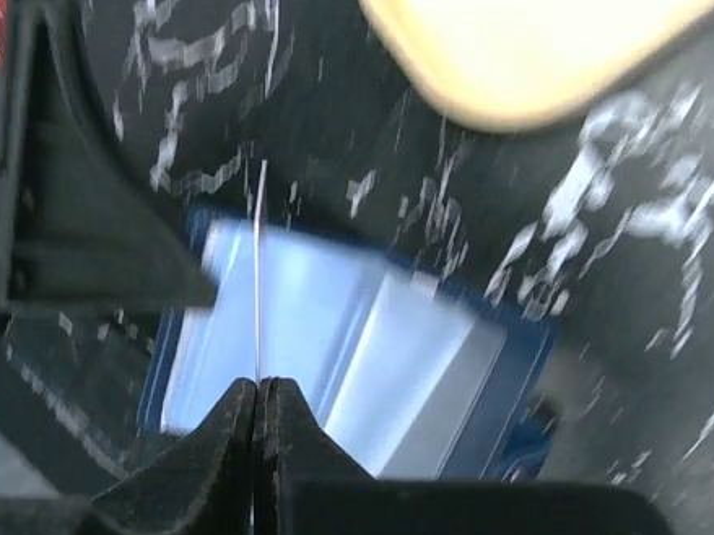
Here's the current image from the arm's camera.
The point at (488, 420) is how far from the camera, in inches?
I'd estimate 10.4 inches.

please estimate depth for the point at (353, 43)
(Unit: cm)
Approximately 27.0 centimetres.

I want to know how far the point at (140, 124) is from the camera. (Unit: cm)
The point at (140, 124) sits about 31.2 centimetres away.

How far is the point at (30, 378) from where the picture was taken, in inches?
Approximately 14.2 inches.

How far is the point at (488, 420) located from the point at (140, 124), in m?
About 0.214 metres apart.

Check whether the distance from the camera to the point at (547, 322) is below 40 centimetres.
Yes.

